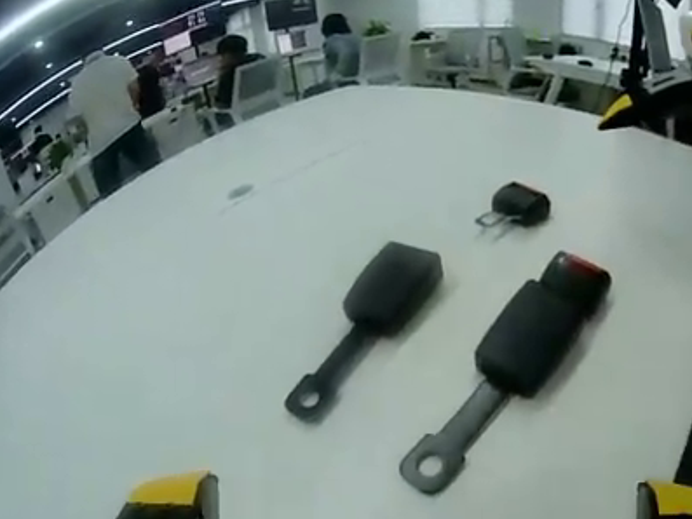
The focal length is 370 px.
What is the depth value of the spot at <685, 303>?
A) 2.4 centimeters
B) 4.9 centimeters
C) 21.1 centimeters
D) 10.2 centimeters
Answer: C
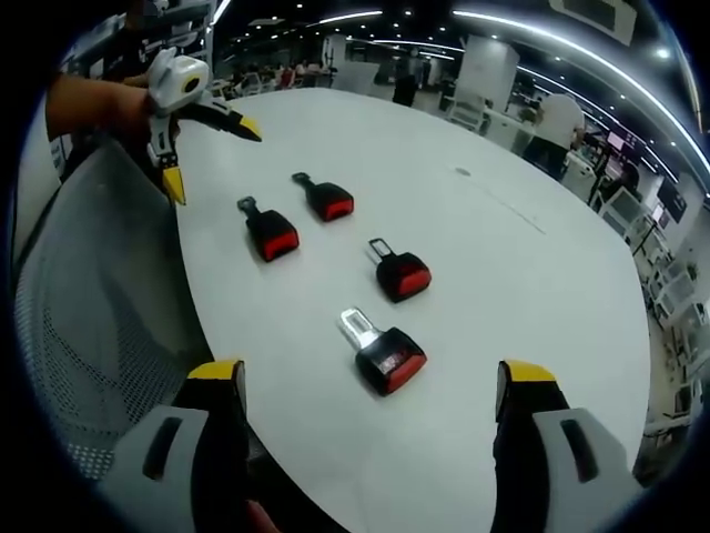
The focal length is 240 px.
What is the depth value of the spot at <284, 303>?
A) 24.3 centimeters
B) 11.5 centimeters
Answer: A
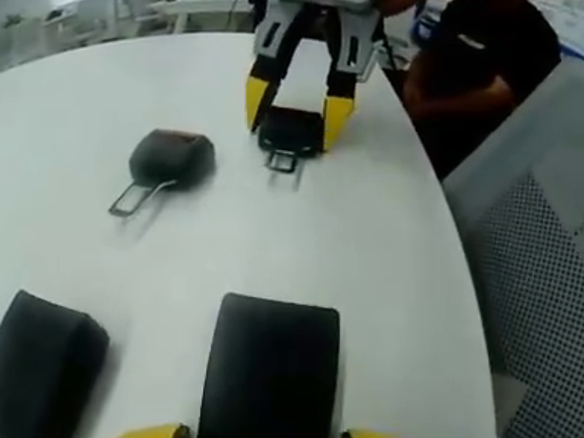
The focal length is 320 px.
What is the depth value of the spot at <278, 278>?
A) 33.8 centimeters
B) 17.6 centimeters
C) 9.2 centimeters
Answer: B
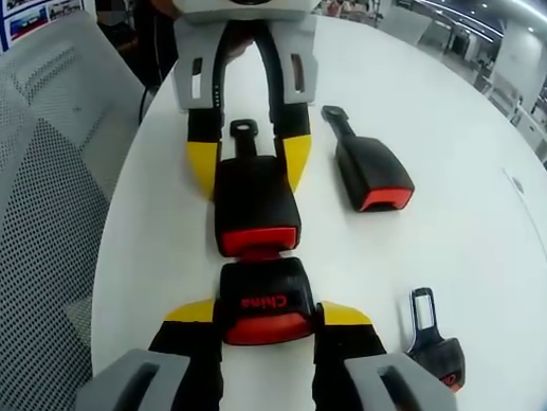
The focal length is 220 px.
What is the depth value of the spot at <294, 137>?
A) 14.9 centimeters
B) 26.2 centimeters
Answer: A
